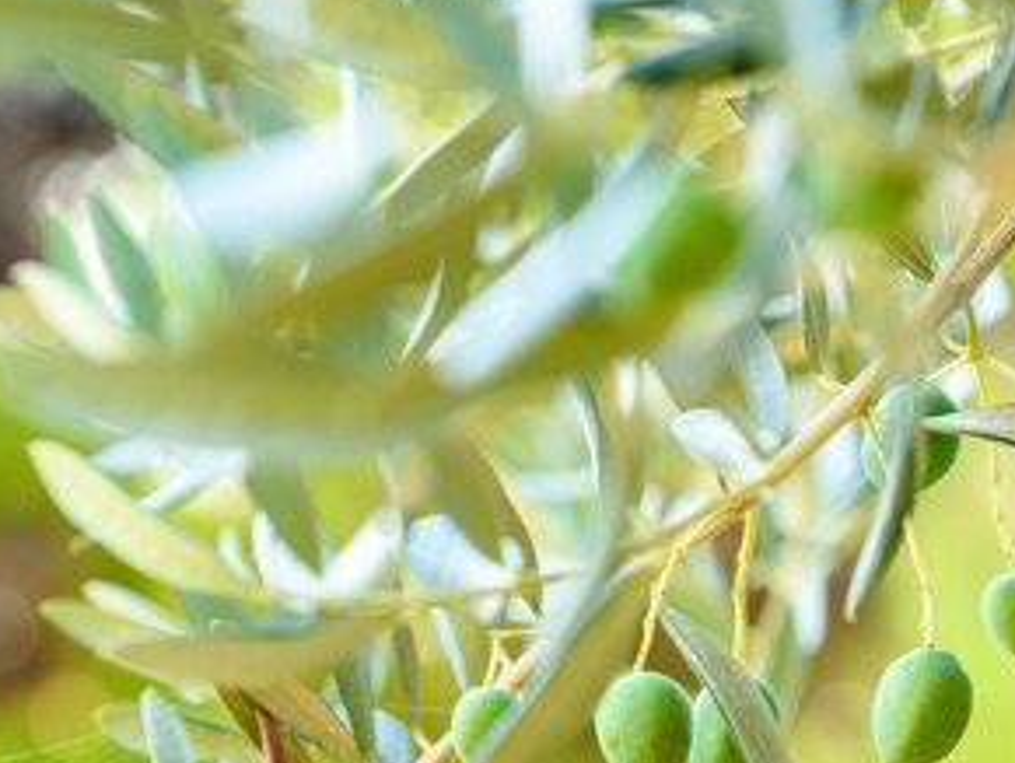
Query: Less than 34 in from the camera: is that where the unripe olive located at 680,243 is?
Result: yes
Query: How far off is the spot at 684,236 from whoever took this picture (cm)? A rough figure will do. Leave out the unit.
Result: 44
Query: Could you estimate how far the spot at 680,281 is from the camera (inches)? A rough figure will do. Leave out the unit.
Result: 17
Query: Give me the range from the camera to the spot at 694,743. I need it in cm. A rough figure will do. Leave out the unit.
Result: 67
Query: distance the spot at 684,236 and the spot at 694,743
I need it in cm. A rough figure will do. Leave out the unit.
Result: 24
